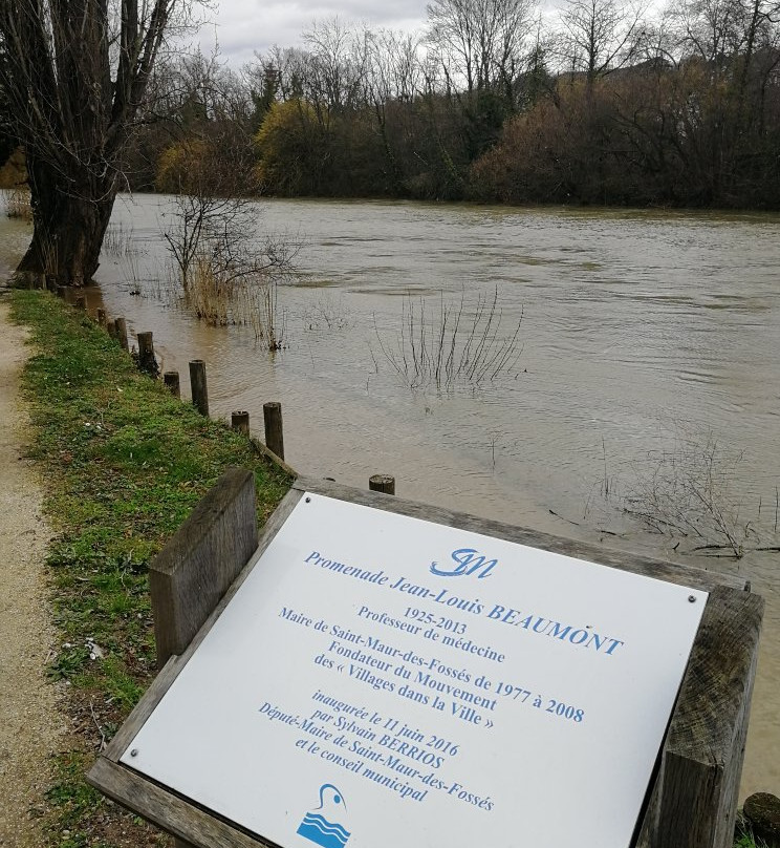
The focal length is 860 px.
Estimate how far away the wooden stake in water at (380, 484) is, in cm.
387.1
